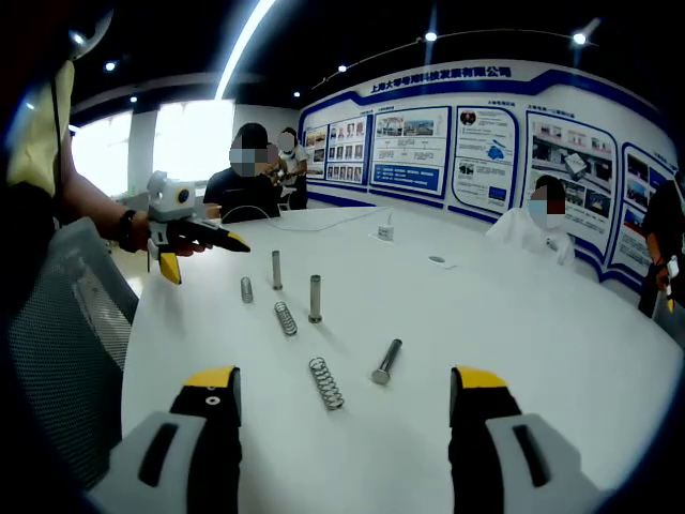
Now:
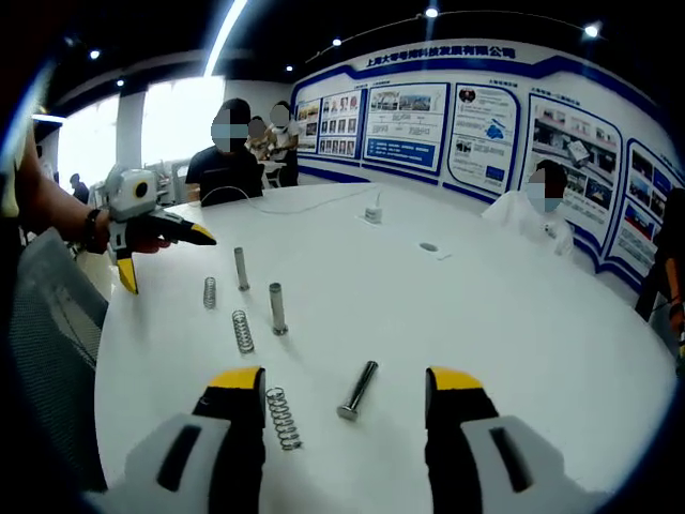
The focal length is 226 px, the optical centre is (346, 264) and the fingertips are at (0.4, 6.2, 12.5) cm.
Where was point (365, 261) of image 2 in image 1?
[382, 269]
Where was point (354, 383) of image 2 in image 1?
[383, 357]
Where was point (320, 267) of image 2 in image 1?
[343, 273]
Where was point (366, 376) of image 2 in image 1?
[393, 349]
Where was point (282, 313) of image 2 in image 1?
[318, 303]
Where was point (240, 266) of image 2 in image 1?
[276, 267]
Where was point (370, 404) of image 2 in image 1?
[398, 372]
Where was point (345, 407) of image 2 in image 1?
[379, 370]
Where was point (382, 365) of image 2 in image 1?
[404, 343]
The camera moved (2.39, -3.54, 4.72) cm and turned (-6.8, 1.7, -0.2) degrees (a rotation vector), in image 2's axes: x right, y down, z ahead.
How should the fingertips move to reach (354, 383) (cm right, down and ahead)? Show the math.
In image 1: (383, 357)
Lens distortion: too large to triangulate
Depth by eye ≈ 17.9 cm
Right of the camera ≈ 0.7 cm
Down from the camera ≈ 10.5 cm
Offset = (right, down, depth) - fingertips = (0.7, 10.5, 17.9) - (0.4, 6.2, 12.5) = (0.3, 4.3, 5.4) cm
Between the fingers? no
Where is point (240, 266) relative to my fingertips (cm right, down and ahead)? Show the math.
In image 1: (276, 267)
Lens distortion: too large to triangulate
Depth by eye ≈ 26.2 cm
Right of the camera ≈ -13.3 cm
Down from the camera ≈ 0.2 cm
Offset = (right, down, depth) - fingertips = (-13.3, 0.2, 26.2) - (0.4, 6.2, 12.5) = (-13.7, -6.0, 13.7) cm
Between the fingers? no
